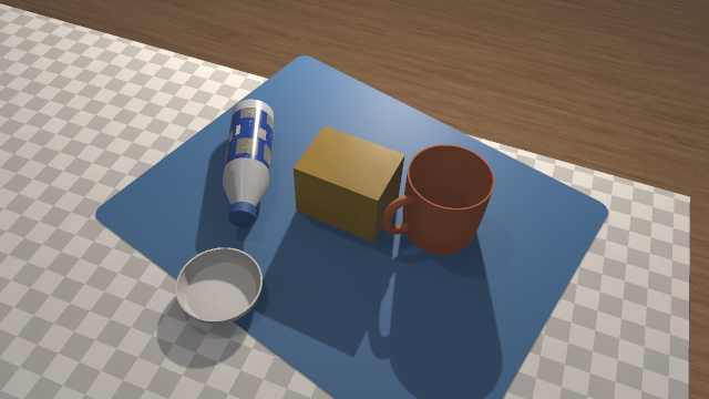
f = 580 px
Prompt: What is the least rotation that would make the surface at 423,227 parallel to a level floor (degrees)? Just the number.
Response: 88

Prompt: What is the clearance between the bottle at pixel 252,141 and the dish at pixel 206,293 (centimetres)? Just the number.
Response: 3.4

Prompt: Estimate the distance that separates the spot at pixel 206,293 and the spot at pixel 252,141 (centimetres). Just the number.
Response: 18.6

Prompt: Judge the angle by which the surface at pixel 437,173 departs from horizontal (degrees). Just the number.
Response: 88

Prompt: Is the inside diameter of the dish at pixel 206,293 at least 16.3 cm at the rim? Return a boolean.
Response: false

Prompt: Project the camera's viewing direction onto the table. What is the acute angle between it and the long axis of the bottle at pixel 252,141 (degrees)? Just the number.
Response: 5

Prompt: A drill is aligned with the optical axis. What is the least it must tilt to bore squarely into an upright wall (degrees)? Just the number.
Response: 51

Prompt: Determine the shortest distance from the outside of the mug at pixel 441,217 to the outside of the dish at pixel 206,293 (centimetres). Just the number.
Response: 13.8

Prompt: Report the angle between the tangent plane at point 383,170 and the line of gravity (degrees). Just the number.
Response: 90

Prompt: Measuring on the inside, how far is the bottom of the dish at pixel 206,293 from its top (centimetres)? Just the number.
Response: 1.7

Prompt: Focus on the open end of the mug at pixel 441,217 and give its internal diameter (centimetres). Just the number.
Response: 8.9

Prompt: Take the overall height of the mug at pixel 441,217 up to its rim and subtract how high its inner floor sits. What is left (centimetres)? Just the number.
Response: 8.3

